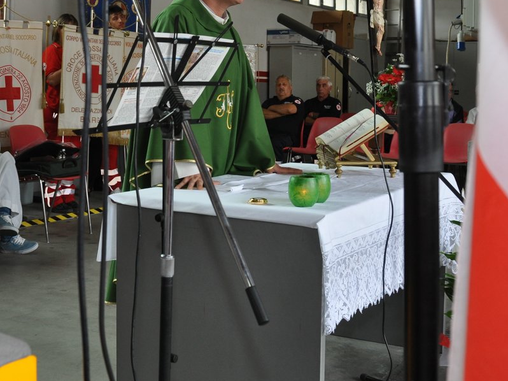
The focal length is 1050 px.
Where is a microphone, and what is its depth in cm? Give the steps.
Position in the image: (315, 36)
Edge pixels: (277, 16), (364, 64)
Size in the image = √((364 - 277)² + (64 - 16)²) = 99 px
Physical size ≈ 23.8 cm
Distance = focal length · physical size / size in the image = 1050 · 23.8 / 99 = 252.4 cm
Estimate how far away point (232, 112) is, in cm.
329.6
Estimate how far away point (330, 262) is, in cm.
245.6
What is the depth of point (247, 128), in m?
3.340
